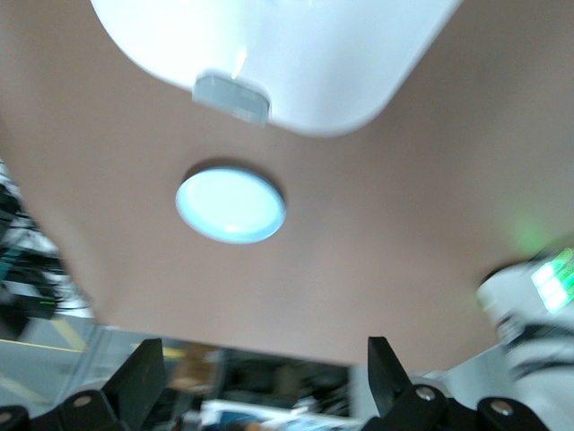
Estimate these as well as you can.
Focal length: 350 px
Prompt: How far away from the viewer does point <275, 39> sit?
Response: 10.1 inches.

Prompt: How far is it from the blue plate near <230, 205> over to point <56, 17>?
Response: 13.9 inches.

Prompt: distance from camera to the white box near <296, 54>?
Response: 10.4 inches.

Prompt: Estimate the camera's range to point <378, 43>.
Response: 10.0 inches.

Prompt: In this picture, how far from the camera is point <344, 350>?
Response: 44.7 inches.

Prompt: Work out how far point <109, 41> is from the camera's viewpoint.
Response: 16.6 inches.

